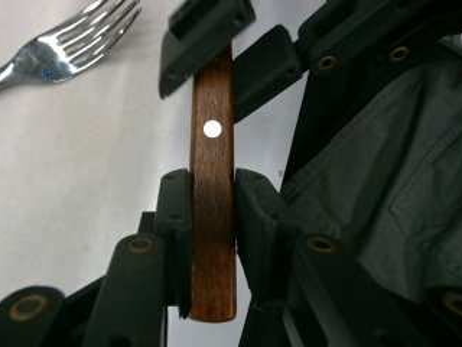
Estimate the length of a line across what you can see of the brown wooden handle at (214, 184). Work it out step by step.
True size ≈ 1.1 cm
Opposite edges: (193, 184), (232, 185)
Size in pixels = √((232 - 193)² + (185 - 184)²) = 39 px
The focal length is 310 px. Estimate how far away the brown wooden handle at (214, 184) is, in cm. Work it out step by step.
Depth = focal length · true size / size in pixels = 310 · 1.1 / 39 = 8.7 cm
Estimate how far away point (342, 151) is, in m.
0.240
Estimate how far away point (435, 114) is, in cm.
23.1
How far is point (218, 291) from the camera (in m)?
0.085
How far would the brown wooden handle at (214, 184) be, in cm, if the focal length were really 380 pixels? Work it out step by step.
Depth = focal length · true size / size in pixels = 380 · 1.1 / 39 = 10.7 cm
